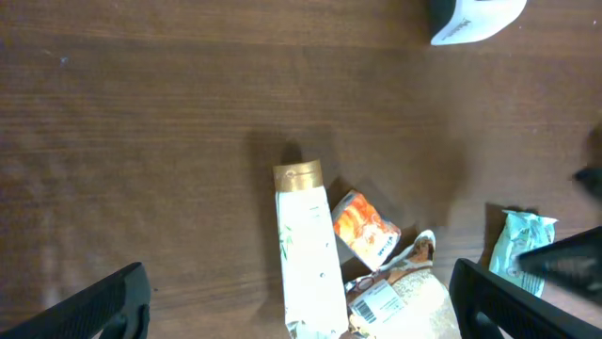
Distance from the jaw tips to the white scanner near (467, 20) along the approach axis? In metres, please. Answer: Roughly 0.282 m.
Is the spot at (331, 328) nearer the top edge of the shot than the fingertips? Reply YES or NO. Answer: NO.
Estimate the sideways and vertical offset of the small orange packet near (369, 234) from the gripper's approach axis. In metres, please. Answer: Right 0.071 m, then down 0.131 m.
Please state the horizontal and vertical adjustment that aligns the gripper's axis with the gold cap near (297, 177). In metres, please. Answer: Left 0.004 m, then down 0.061 m.
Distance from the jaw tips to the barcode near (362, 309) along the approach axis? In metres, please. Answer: Roughly 0.152 m.
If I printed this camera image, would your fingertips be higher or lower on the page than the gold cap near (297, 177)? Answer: Lower.
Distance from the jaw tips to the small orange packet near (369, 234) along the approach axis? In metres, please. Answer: Roughly 0.191 m.
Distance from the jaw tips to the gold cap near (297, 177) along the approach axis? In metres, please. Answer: Roughly 0.185 m.
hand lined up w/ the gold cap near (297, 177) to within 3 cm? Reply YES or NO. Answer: NO.
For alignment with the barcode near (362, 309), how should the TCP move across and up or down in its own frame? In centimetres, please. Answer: Right 6.4 cm, then down 20.0 cm.
